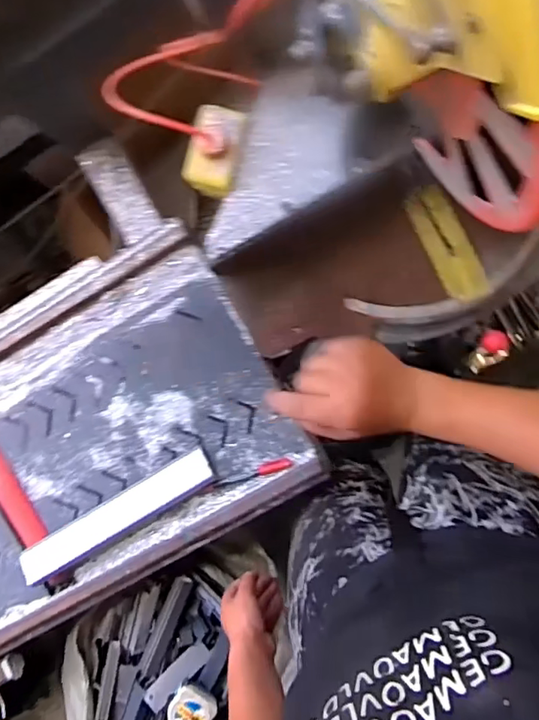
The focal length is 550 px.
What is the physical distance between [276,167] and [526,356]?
97.8cm

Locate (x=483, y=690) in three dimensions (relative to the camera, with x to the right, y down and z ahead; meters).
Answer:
(0.093, 0.143, 0.237)

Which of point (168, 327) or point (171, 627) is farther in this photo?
point (171, 627)

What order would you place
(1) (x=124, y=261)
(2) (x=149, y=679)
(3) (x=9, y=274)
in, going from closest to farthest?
(1) (x=124, y=261)
(2) (x=149, y=679)
(3) (x=9, y=274)

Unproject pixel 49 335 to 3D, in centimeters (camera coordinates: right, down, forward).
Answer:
(-30.9, -3.4, 77.9)

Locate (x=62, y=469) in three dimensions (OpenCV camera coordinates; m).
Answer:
(-0.299, 0.157, 0.798)

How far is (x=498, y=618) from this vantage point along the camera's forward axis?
0.278 m

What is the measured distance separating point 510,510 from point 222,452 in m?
0.385

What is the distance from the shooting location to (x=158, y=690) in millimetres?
861

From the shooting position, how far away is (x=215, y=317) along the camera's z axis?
75.9 cm

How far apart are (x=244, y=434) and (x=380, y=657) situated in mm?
486

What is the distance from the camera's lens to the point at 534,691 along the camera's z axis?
0.230 metres

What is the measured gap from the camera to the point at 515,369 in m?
1.415

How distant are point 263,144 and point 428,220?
23.7 cm

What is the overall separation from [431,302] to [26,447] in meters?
0.607

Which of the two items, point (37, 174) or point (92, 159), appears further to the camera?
point (37, 174)

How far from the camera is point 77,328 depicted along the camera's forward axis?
775 mm

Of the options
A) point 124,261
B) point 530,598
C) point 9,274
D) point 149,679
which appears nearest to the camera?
point 530,598

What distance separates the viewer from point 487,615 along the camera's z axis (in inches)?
11.18

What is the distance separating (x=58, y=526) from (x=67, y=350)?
259 millimetres

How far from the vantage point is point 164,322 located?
76.3 centimetres

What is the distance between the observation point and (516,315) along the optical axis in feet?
4.540

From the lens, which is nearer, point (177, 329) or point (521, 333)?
point (177, 329)
